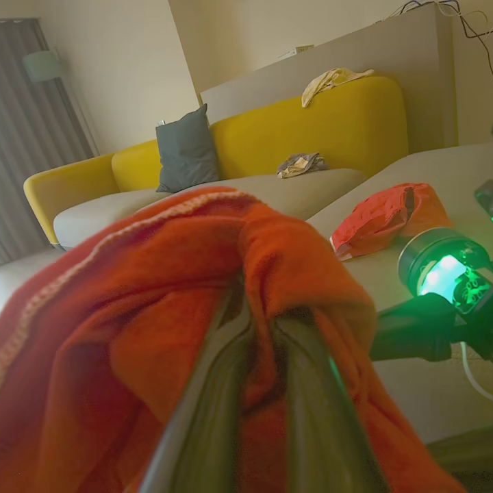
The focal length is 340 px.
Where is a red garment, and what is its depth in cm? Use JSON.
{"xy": [401, 211], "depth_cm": 53.3}
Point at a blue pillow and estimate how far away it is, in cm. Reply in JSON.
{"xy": [185, 142], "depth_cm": 180.2}
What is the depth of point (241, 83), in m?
1.85
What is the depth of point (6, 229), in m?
2.80
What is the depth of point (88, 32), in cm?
251.7
